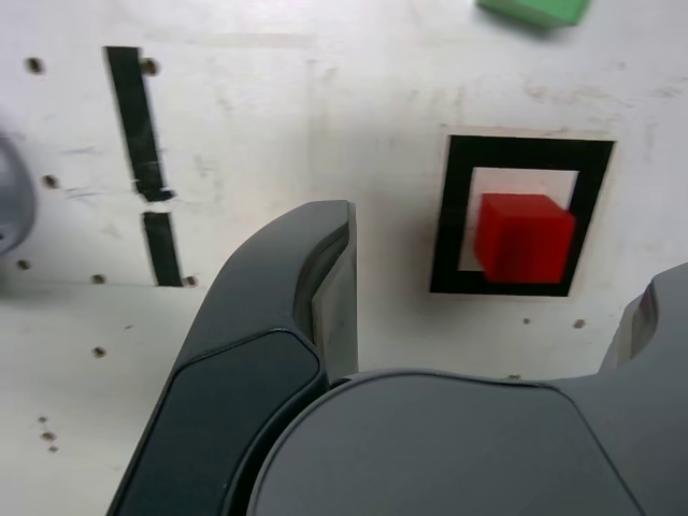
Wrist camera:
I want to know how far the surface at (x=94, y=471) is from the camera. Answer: 15.2 inches
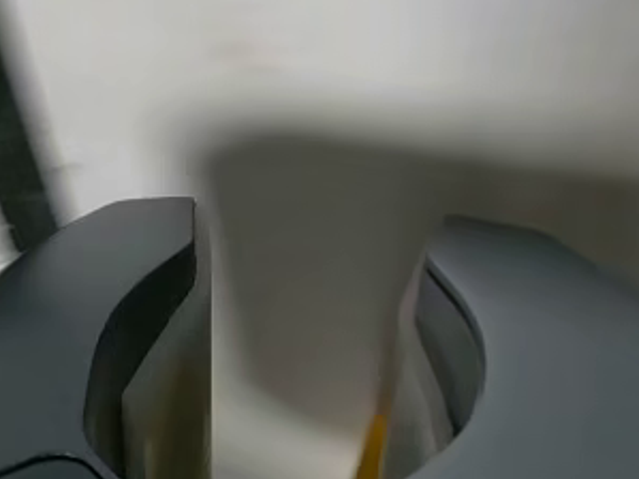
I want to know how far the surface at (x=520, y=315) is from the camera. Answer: 3.5 inches
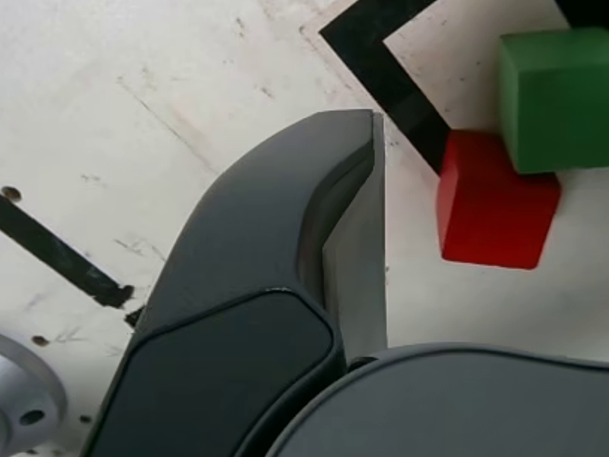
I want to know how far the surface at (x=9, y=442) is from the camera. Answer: 14.9 inches
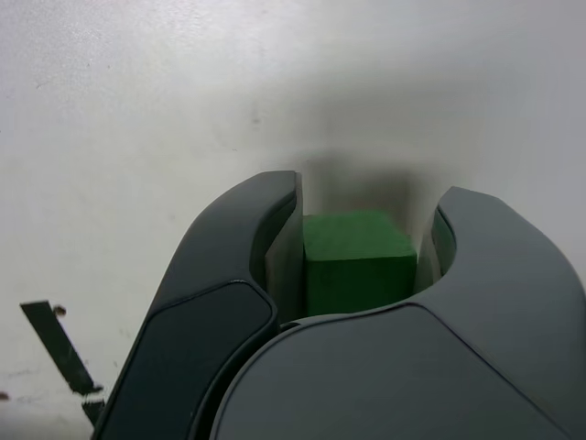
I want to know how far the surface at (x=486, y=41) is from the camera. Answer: 6.8 inches
